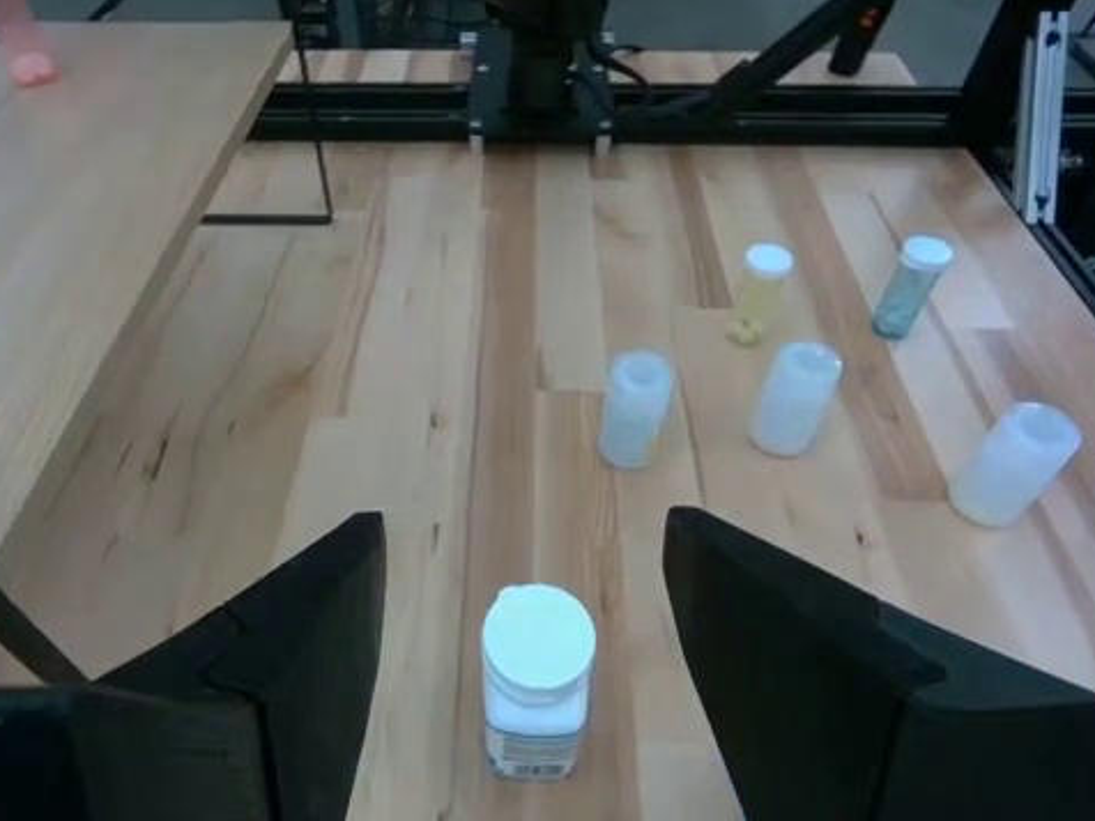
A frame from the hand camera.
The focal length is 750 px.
Does moving the white bottle seen at [537, 638] leftward, as the camera sees it, eat into the gap between it and the yellowish-capped small bottle seen at [767, 258]?
=> no
If I want to set a napkin beside the yellowish-capped small bottle seen at [767, 258] on the side facing the white bottle seen at [537, 638], which side of the yellowish-capped small bottle seen at [767, 258] is that in the image, left or right?
=> left
